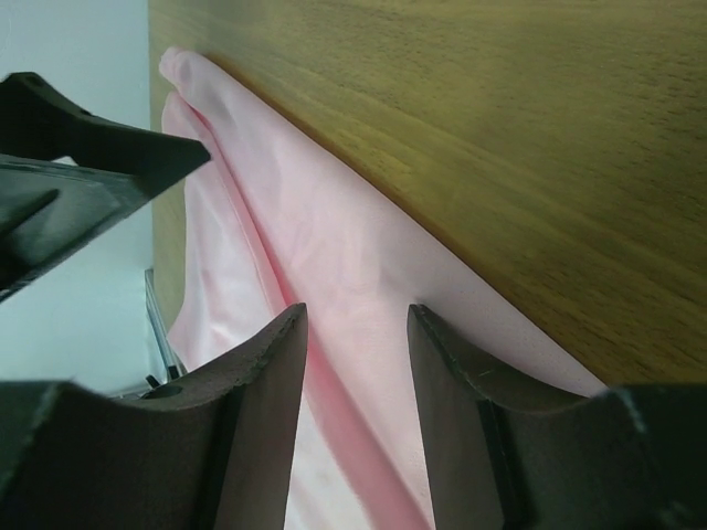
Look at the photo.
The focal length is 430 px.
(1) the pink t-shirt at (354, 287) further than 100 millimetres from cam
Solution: yep
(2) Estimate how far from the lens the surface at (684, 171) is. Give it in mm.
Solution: ~82 millimetres
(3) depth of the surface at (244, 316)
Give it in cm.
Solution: ~31.2 centimetres
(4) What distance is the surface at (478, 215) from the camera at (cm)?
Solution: ~12.5 centimetres
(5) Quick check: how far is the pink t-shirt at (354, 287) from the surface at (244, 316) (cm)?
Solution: ~14.8 centimetres
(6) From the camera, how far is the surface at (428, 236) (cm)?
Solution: ~14.5 centimetres
